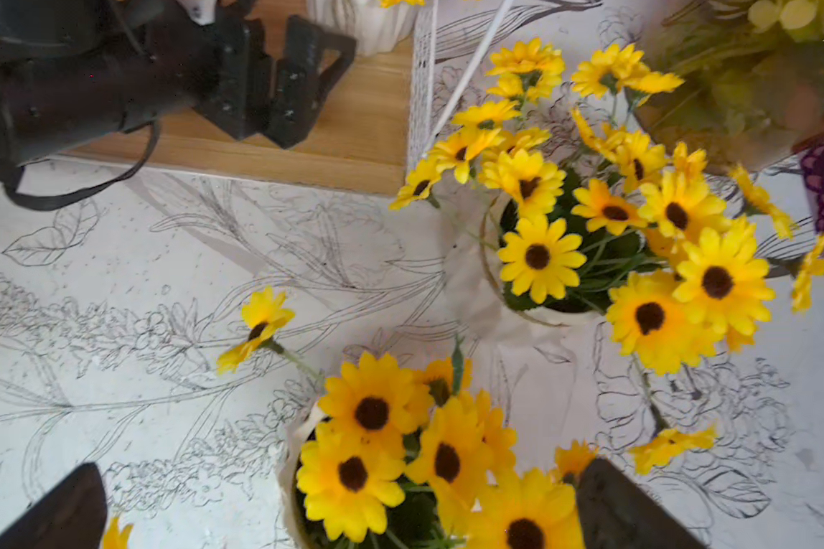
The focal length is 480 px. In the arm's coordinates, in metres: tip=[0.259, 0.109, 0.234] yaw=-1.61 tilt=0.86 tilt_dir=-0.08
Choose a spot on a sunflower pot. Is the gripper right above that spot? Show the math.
Sunflower pot: at (380, 480)
Spot straight below the gripper: (332, 465)
Offset right in the picture ≈ 0.017 m
Offset up in the picture ≈ -0.004 m
Picture right, in the arm's axes = (cos(yaw), sin(yaw)) = (cos(-1.61), sin(-1.61)) = (-0.039, -0.999)
Picture up, in the arm's axes = (-sin(yaw), cos(yaw)) = (0.999, -0.039)
Move = offset right · picture right + offset up · picture up = 0.017 · (-0.039, -0.999) + (-0.004) · (0.999, -0.039) = (-0.005, -0.017) m
New position = tip + move = (0.259, 0.109) + (-0.005, -0.017) = (0.254, 0.092) m
Length of the move = √((-0.005)² + (-0.017)²) = 0.018 m
Lined up (within 0.02 m)? 0.018 < 0.02, so yes
